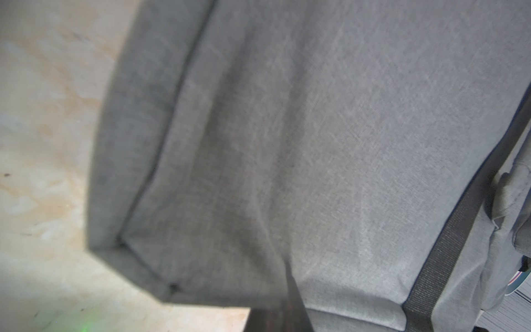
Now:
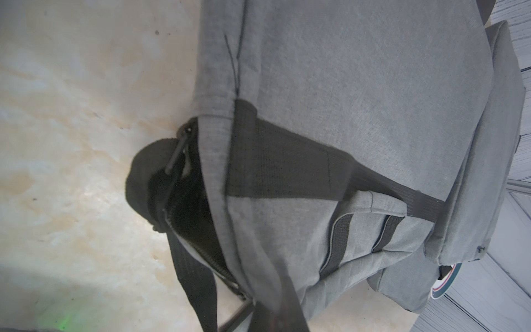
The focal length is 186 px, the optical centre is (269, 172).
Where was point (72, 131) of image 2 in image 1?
[44, 65]
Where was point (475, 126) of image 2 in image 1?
out of view
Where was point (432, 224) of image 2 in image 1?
out of view
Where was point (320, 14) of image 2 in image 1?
out of view
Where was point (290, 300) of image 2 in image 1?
on the gripper
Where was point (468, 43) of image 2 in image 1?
out of view
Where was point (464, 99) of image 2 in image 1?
out of view
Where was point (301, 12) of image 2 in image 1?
out of view
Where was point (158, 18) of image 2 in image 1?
out of view
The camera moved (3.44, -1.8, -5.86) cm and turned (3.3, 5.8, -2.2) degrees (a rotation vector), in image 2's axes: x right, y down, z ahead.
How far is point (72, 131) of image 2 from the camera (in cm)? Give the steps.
Match in image 1: (44, 65)
Lens distortion: small, but non-square pixels can throw off triangulation
Estimated depth ≈ 13.8 cm
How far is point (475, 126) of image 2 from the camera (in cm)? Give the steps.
Match in image 1: out of view, so can't triangulate
Estimated depth ≈ 28.5 cm
